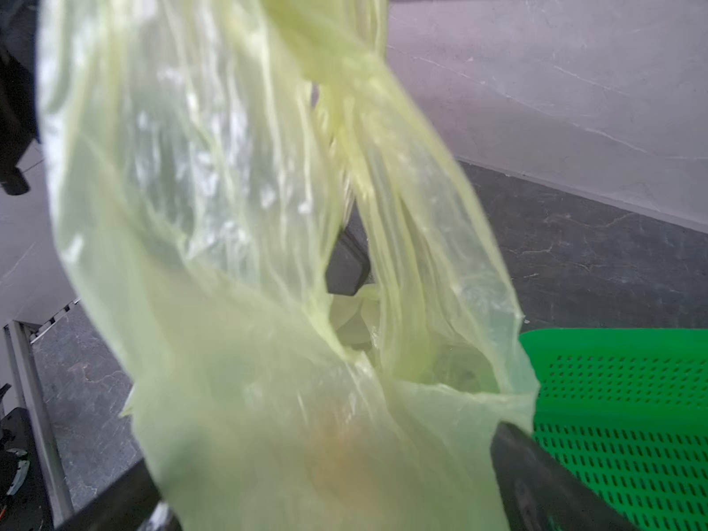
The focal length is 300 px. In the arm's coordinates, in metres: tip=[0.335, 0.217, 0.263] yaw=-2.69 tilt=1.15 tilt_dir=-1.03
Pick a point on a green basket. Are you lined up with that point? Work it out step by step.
Green basket: pixel (664, 417)
Where the gripper would land if lowered straight down: (404, 492)
Error right in the image ≈ 0.232 m
Error up in the image ≈ 0.048 m
Image right, in the arm's axes = (cos(yaw), sin(yaw)) = (cos(-2.69), sin(-2.69)) = (-0.900, -0.436)
Image up, in the arm's axes = (-sin(yaw), cos(yaw)) = (0.436, -0.900)
Move = error right · image right + error up · image up = 0.232 · (-0.900, -0.436) + 0.048 · (0.436, -0.900) = (-0.188, -0.144) m
Goal = tip + move = (0.335, 0.217) + (-0.188, -0.144) = (0.147, 0.073) m
Distance to move = √((-0.188)² + (-0.144)²) = 0.237 m
Lined up (within 0.02 m)? 0.237 ≥ 0.02, so no
